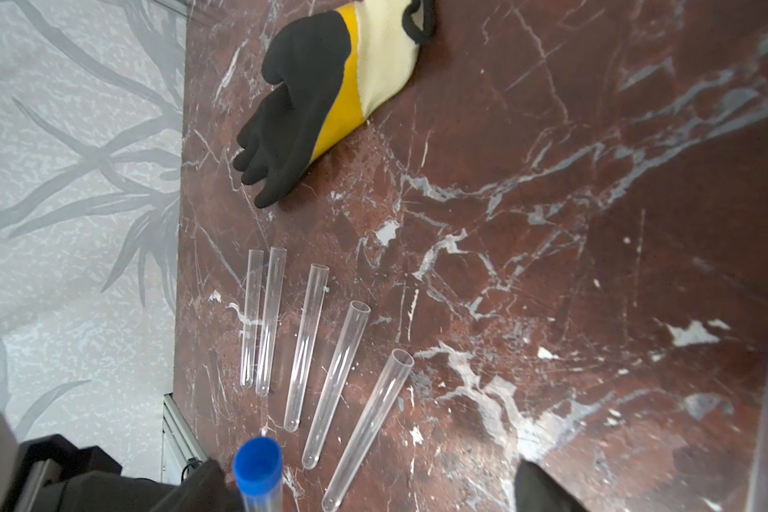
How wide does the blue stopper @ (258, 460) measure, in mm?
About 16 mm across.
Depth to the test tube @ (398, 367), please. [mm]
The test tube @ (398, 367) sits about 218 mm away.
